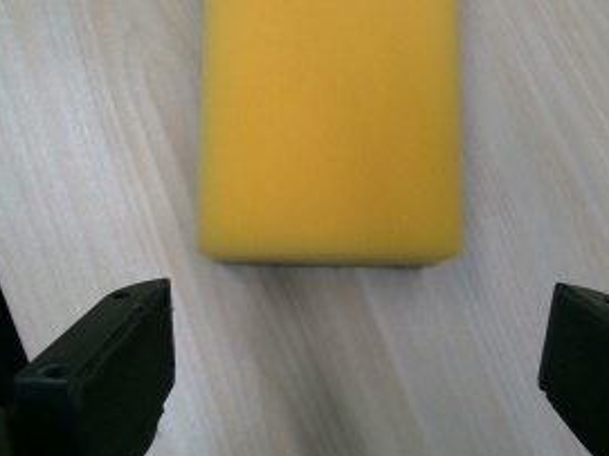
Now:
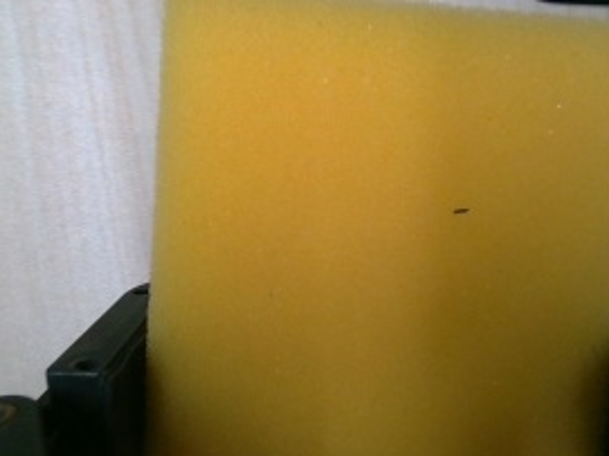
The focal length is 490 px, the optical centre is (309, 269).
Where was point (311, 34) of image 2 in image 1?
out of view
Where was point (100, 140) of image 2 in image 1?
out of view
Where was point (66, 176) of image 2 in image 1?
out of view
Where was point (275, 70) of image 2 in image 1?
out of view
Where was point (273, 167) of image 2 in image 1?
out of view
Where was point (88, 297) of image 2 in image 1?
out of view
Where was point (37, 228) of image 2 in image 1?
out of view
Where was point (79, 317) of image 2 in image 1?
out of view
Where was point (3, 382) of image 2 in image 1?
out of view
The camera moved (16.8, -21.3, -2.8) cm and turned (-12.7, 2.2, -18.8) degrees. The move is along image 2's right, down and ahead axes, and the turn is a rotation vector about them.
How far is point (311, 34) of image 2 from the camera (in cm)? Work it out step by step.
In image 1: out of view, so can't triangulate
Depth by eye ≈ 6.4 cm
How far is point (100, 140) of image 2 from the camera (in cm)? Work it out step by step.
In image 1: out of view, so can't triangulate
Depth by eye ≈ 15.3 cm
